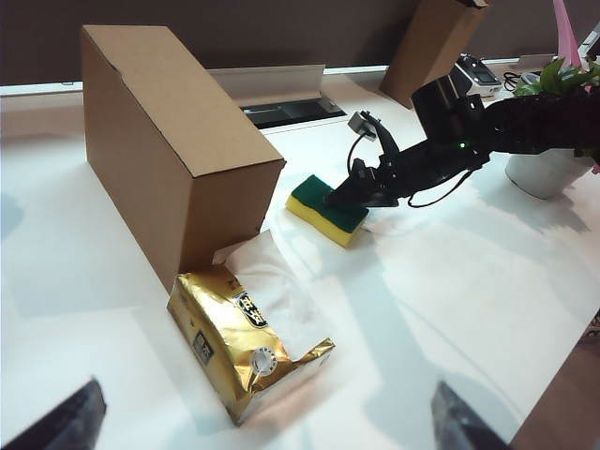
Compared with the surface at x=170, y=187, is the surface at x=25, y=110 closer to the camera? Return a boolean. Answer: false
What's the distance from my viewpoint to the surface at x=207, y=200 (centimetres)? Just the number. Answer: 35.4
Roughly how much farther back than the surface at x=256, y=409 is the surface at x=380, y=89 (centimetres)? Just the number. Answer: 65.6
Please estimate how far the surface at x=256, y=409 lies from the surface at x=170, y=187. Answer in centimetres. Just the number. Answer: 20.6
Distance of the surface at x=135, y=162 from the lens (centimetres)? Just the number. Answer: 41.1
